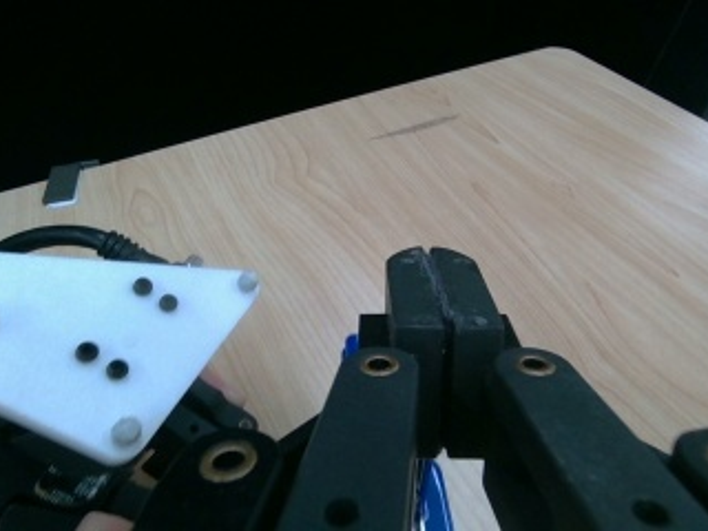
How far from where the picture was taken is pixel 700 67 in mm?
1122

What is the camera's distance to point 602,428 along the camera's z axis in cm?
5.7

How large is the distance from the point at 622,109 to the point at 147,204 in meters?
0.420

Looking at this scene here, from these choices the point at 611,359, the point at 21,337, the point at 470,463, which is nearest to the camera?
the point at 21,337

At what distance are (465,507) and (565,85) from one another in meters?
0.421

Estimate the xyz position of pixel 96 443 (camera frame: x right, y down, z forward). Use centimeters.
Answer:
(-5.0, 3.5, 9.7)

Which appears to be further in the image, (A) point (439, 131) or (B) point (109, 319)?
(A) point (439, 131)

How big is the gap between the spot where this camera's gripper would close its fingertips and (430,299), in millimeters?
27

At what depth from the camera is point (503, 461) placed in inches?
2.78

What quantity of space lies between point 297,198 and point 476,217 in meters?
0.131

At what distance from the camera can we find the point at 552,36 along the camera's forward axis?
948 mm

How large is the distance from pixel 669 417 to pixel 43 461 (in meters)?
0.260

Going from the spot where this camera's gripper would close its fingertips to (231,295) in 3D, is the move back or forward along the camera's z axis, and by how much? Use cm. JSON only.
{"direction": "forward", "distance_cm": 2.2}

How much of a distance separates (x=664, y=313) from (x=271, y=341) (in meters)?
0.232

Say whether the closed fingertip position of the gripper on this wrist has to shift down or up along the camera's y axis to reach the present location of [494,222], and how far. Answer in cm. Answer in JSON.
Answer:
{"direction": "up", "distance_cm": 3.9}

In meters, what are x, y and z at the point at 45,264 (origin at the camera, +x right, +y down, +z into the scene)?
(-0.067, 0.000, 0.109)

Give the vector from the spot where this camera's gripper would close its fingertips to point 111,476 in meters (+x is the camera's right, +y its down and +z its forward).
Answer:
(-0.086, 0.052, 0.030)

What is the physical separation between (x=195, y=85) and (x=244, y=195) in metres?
0.414

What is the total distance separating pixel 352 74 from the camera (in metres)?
0.793

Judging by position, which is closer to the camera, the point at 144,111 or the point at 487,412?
the point at 487,412

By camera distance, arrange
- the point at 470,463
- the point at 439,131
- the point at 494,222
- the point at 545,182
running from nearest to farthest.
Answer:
the point at 470,463
the point at 494,222
the point at 545,182
the point at 439,131

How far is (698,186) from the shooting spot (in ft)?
1.151

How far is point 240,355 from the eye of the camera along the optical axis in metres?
0.268

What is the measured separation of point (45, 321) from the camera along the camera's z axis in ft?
0.338

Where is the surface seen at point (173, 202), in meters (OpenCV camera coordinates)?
(-0.131, -0.046, 0.361)

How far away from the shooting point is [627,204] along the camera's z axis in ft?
1.112
